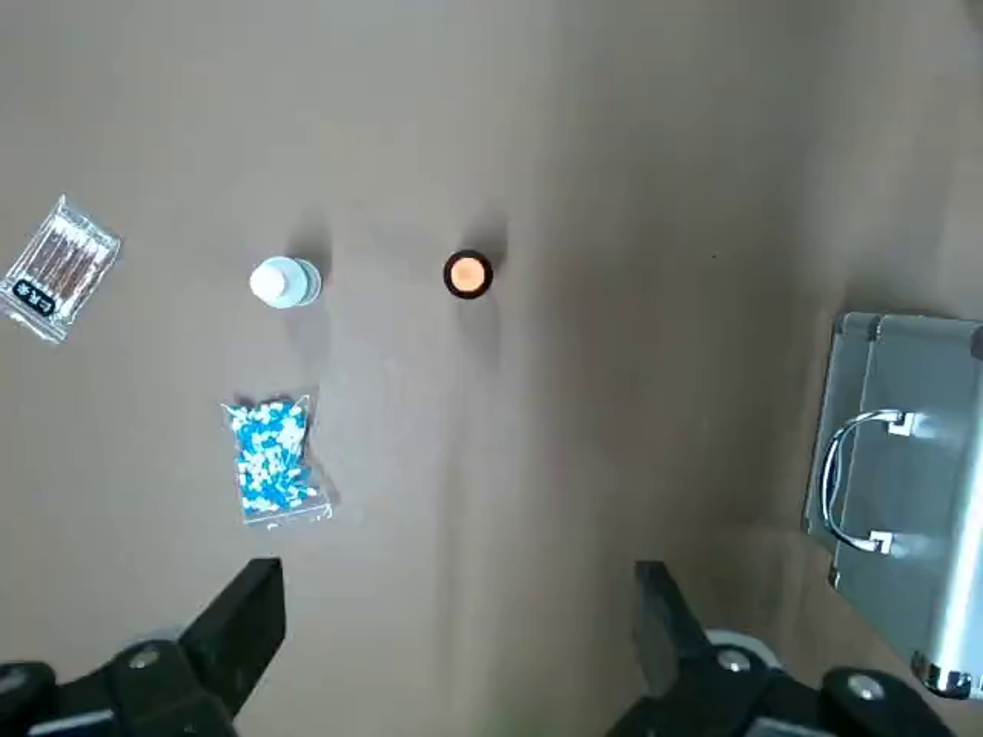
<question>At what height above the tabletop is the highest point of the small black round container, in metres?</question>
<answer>approximately 0.097 m</answer>
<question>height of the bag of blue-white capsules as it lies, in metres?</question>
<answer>approximately 0.017 m</answer>
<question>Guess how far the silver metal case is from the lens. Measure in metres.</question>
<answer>approximately 0.433 m</answer>
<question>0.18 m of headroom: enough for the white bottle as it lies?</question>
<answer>yep</answer>
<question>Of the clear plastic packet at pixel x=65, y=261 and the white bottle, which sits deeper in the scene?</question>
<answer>the clear plastic packet</answer>
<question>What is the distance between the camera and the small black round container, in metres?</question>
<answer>approximately 0.507 m</answer>
